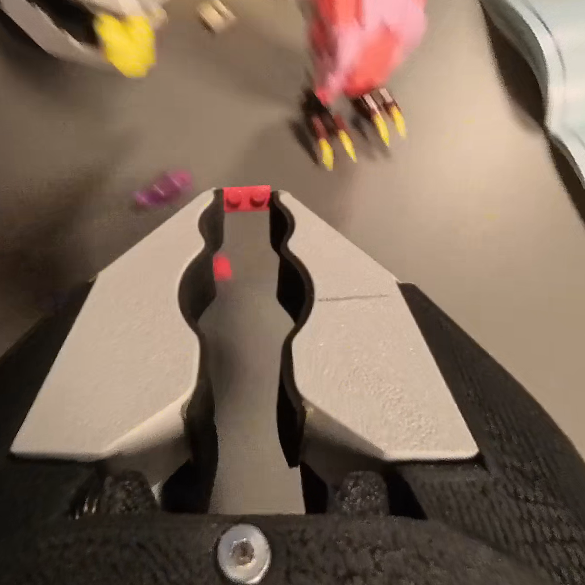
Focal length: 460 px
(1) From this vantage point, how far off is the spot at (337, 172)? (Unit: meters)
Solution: ~0.208 meters
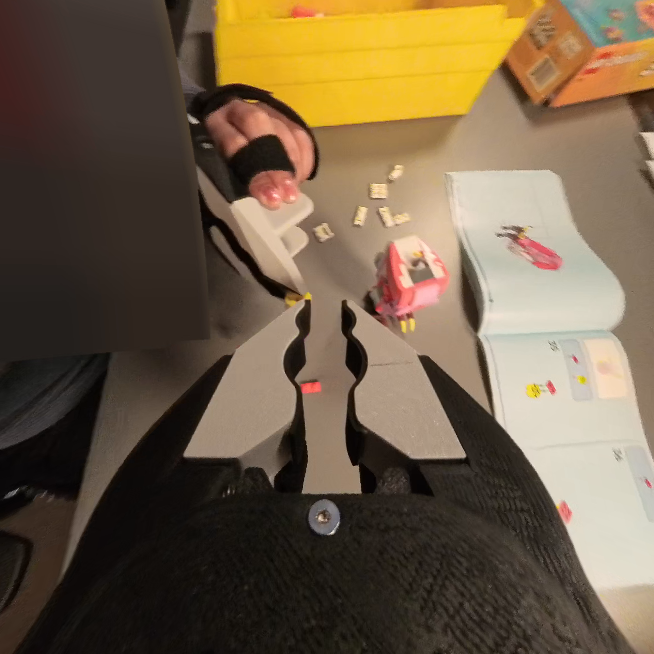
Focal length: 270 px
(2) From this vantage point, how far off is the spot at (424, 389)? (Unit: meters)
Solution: ~0.082 meters
